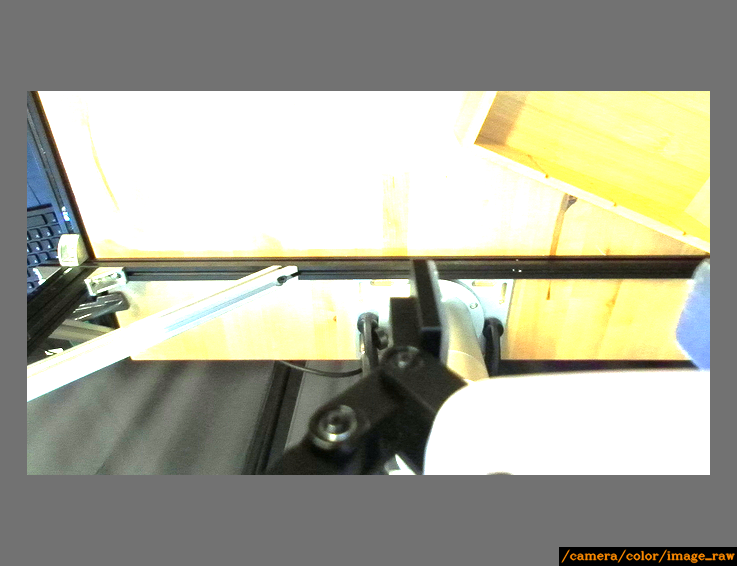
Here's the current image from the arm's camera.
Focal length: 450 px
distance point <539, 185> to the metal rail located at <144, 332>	41 cm.
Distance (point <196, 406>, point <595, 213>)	89 cm.
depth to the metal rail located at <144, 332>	42 cm.
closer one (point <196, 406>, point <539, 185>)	Point <539, 185>.
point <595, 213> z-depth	48 cm.
